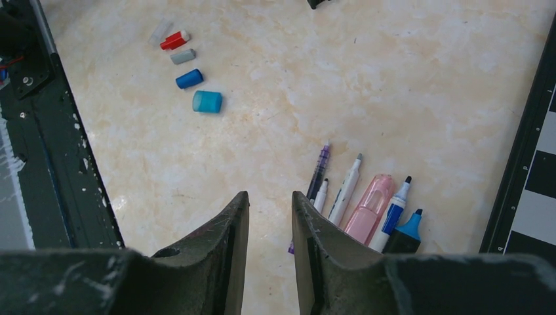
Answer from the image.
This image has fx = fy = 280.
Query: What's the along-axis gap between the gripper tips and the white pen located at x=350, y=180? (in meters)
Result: 0.084 m from the fingertips.
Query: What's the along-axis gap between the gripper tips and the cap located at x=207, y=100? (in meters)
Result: 0.191 m from the fingertips.
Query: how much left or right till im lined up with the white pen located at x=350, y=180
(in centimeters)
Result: Best guess: 7.6 cm right.
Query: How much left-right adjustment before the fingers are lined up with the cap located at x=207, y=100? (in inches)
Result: 3.1 in left, roughly.
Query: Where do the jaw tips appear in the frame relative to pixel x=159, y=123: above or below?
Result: The jaw tips appear below pixel x=159, y=123 in the frame.
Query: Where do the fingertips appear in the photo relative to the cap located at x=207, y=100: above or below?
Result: In the photo, the fingertips are below the cap located at x=207, y=100.
